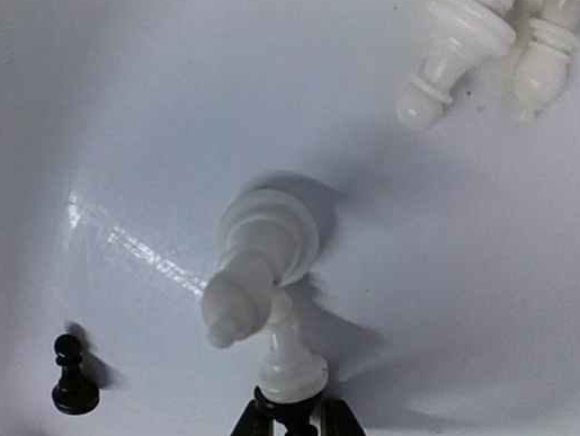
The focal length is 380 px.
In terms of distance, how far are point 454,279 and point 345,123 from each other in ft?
0.13

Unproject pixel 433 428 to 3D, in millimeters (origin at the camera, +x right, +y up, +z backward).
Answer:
(39, -58, -89)

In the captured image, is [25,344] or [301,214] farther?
[25,344]

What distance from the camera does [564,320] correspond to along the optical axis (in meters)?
0.07

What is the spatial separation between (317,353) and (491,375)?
0.04 metres

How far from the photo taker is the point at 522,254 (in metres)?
0.07

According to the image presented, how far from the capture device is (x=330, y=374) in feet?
0.29

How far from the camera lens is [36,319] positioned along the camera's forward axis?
0.321ft

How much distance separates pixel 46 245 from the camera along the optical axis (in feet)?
0.28

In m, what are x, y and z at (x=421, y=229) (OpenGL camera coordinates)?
(0.026, -0.002, -0.072)

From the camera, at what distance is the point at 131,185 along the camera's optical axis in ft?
0.26

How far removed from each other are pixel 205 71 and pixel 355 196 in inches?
1.48

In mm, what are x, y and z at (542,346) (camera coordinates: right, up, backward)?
(62, -32, -76)

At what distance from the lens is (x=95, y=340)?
98 millimetres

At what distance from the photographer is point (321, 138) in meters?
0.07

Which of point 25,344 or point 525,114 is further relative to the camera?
point 25,344

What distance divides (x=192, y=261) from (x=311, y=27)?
0.179 feet

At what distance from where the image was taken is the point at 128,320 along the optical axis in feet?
0.30

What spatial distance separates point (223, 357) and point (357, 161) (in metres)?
0.06

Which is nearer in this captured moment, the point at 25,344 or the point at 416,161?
the point at 416,161
